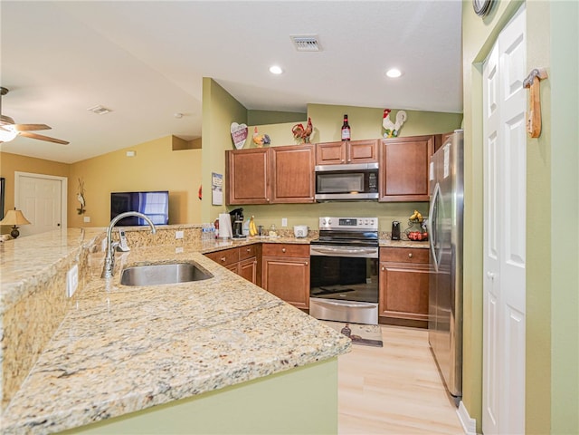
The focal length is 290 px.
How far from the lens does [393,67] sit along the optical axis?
2.55 metres

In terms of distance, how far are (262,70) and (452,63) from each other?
5.73 feet

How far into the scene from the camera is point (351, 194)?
339cm

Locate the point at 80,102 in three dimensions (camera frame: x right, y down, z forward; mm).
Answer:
(-2927, -1599, 4078)

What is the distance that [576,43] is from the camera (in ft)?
2.73

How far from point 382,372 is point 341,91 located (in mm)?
2749

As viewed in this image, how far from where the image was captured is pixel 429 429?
1.61 meters

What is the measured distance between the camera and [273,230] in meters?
4.05

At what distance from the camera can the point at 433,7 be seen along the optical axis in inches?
71.1

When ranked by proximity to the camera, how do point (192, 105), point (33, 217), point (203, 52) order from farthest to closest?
1. point (33, 217)
2. point (192, 105)
3. point (203, 52)

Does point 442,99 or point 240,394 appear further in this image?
point 442,99

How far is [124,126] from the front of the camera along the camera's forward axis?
518 centimetres

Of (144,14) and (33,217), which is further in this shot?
(33,217)

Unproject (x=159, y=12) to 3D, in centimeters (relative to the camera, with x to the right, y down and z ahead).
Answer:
(-103, -163, 231)

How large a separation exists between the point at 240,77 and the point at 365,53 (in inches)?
59.7

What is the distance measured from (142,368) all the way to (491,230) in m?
1.54

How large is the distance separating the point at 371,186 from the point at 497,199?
202 cm

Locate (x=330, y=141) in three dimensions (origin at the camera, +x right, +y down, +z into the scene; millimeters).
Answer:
(521, -957, 3695)

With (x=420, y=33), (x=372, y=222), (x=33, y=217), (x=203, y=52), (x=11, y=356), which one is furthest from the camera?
(x=33, y=217)

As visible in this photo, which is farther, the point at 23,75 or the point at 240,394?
the point at 23,75

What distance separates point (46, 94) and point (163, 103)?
1402mm

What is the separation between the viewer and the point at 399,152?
3.27 m

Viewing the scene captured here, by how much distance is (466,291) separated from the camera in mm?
1647
